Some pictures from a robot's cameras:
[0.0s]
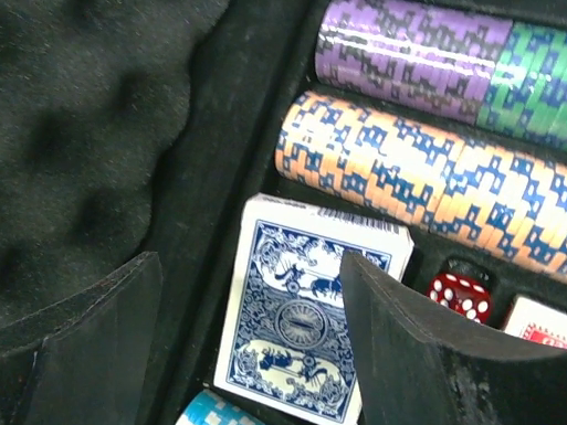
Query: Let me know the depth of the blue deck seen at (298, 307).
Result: 18.4 cm
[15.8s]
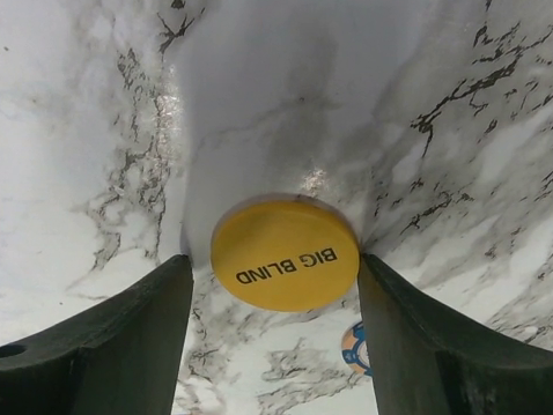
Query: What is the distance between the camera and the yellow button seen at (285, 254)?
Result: 14.2 cm
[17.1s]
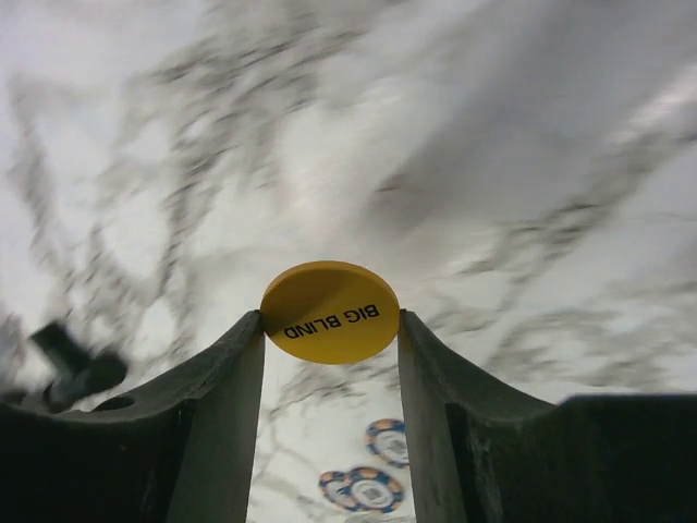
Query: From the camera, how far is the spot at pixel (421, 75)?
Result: 15.0 cm
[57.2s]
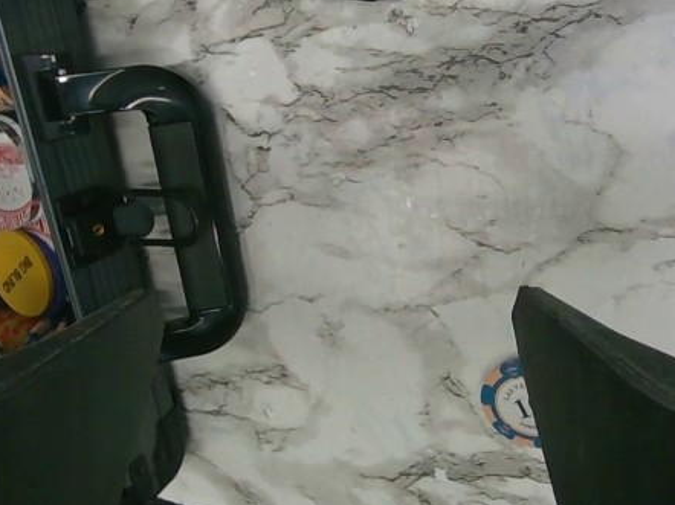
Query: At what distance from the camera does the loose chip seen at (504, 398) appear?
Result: 25.3 cm
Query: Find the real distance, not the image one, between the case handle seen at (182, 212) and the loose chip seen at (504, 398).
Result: 16.1 cm
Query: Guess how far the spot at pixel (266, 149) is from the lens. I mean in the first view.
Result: 18.6 cm
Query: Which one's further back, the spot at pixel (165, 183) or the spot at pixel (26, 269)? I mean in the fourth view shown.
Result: the spot at pixel (26, 269)
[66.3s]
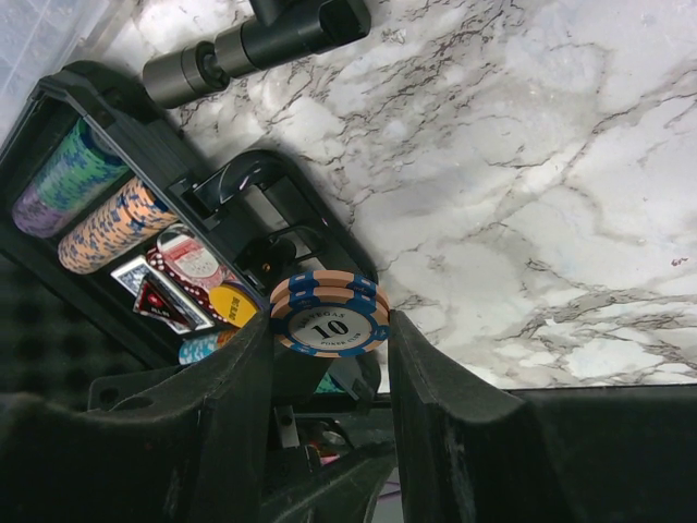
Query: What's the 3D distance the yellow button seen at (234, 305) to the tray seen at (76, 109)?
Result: 17.2 cm
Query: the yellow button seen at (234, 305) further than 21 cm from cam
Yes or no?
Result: yes
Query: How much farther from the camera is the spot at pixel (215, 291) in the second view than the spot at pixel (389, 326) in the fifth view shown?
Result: 2.4 cm
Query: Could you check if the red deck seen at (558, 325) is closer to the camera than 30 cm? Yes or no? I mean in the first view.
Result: yes
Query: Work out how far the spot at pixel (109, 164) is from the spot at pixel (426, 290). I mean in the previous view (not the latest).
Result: 16.1 cm
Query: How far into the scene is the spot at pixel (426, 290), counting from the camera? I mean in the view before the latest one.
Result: 25.1 cm
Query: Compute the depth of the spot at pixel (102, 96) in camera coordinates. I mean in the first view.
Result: 15.4 cm
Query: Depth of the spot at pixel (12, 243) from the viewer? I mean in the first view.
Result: 15.2 cm
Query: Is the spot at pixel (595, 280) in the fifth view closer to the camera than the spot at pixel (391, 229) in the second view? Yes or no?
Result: no
